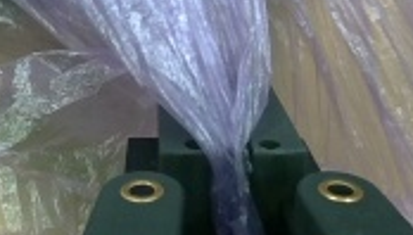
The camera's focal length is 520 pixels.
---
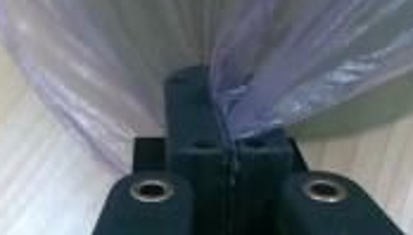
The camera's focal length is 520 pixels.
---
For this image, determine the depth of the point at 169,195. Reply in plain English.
Around 76 millimetres.

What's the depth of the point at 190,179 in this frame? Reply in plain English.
The camera is 86 millimetres from the point at 190,179.

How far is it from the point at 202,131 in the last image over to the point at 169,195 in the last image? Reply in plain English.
The distance is about 19 millimetres.

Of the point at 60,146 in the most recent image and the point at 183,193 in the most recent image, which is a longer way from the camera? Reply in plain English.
The point at 60,146 in the most recent image, I'd say.

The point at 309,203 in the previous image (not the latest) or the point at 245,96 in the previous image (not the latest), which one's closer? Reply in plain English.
The point at 309,203 in the previous image (not the latest), I think.

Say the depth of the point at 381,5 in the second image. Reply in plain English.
That's 126 millimetres.

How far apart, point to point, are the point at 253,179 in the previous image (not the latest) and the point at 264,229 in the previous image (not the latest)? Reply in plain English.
~9 millimetres

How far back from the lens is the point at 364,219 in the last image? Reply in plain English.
The depth is 73 millimetres.

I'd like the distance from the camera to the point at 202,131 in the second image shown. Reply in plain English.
91 millimetres from the camera.

